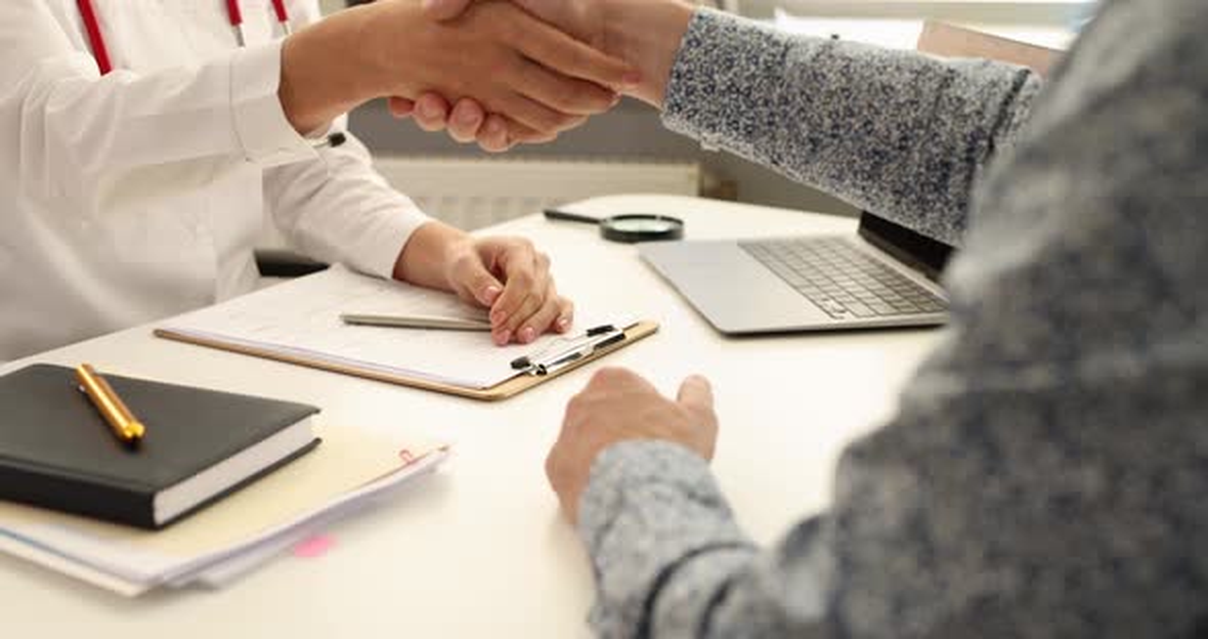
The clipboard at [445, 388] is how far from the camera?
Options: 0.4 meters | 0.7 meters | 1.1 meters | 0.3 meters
1.1 meters
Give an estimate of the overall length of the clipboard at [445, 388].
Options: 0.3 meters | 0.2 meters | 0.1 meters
0.3 meters
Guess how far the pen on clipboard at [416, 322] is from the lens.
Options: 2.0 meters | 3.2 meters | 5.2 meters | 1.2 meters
1.2 meters
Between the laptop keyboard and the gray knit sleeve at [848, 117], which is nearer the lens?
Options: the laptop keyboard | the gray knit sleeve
the gray knit sleeve
